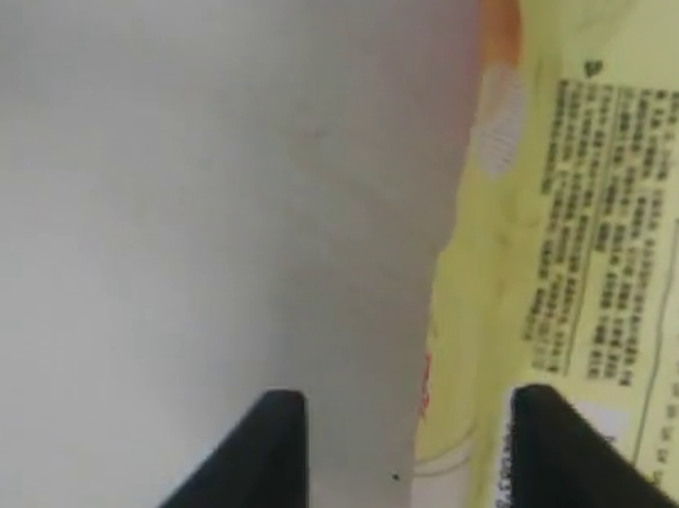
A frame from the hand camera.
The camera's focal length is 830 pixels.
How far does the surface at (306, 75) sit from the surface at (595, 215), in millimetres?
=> 97 millimetres.
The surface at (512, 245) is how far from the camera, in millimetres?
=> 139 millimetres.
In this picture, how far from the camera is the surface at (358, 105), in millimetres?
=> 203 millimetres.
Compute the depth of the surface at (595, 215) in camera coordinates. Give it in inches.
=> 5.1 inches.
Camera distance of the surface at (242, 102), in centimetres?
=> 21.2 centimetres.
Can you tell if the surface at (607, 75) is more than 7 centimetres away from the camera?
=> Yes.
